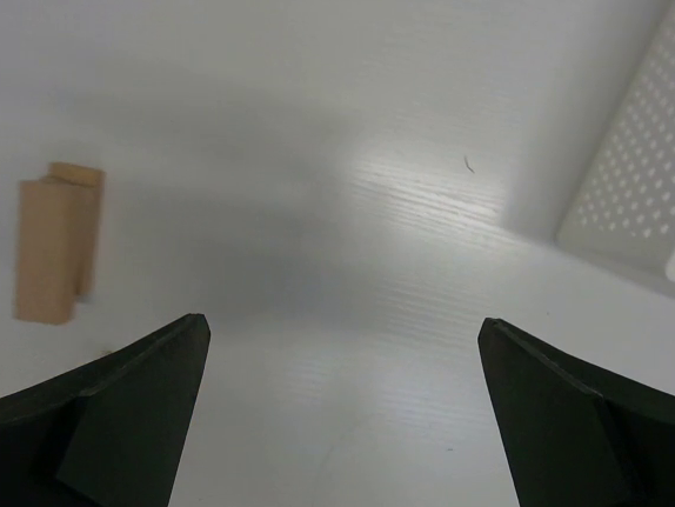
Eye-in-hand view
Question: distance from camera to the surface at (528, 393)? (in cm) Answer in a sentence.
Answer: Measured from the camera, the surface at (528, 393) is 10.8 centimeters away.

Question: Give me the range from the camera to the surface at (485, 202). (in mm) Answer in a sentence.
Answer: The range from the camera to the surface at (485, 202) is 285 millimeters.

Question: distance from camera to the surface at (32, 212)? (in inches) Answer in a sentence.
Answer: The distance from the camera to the surface at (32, 212) is 9.4 inches.

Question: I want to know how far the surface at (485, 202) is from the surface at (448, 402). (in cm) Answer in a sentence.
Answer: The surface at (448, 402) lies at a distance from the surface at (485, 202) of about 13.4 centimeters.

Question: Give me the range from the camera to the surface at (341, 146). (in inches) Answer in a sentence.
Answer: From the viewpoint of this photo, the surface at (341, 146) is 10.9 inches away.

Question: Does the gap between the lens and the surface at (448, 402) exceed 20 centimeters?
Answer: yes

